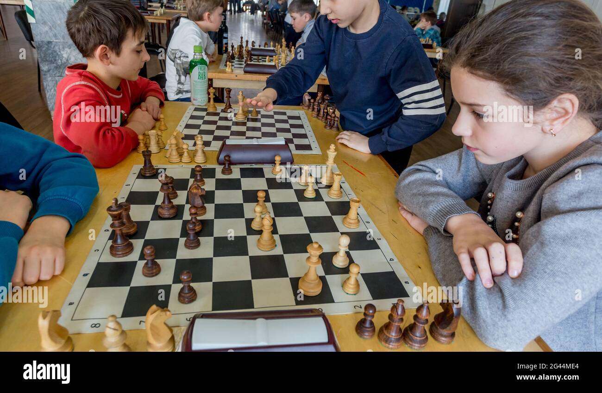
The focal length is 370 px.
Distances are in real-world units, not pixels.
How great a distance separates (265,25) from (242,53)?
974 centimetres

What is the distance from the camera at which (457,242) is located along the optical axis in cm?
81

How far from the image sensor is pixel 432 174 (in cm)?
108

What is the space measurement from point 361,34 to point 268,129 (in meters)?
0.55

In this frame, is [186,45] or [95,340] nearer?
[95,340]

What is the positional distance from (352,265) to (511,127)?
46 centimetres

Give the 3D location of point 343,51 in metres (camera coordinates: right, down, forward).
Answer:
(0.19, -0.64, 1.62)

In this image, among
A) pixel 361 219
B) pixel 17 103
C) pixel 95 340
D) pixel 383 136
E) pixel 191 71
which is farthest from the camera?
pixel 17 103

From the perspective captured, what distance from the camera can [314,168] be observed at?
50.0 inches

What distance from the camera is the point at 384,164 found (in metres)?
1.39

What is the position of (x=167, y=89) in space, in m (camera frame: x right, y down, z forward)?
(-0.95, -0.76, 2.61)

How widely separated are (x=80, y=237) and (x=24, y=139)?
361 millimetres

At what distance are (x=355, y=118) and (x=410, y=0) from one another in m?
9.37

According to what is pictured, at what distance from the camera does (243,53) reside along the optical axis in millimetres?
3311

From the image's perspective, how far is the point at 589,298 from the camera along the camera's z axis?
65 cm

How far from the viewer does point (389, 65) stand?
1458mm

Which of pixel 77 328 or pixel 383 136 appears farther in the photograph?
pixel 383 136

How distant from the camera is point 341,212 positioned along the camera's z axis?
1.05m

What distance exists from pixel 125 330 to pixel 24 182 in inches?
25.0

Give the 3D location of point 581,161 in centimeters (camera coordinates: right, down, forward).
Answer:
(56, -7, 73)

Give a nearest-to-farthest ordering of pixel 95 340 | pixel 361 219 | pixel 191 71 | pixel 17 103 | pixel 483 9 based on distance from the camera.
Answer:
pixel 95 340 → pixel 361 219 → pixel 191 71 → pixel 17 103 → pixel 483 9

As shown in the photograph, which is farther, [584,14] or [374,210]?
[374,210]

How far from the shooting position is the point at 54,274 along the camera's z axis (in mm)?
738
